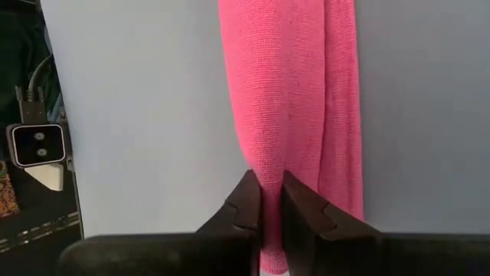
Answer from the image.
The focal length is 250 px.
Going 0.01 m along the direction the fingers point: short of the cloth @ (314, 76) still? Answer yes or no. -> Yes.
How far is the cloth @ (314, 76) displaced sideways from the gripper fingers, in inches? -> Right by 0.9 in.
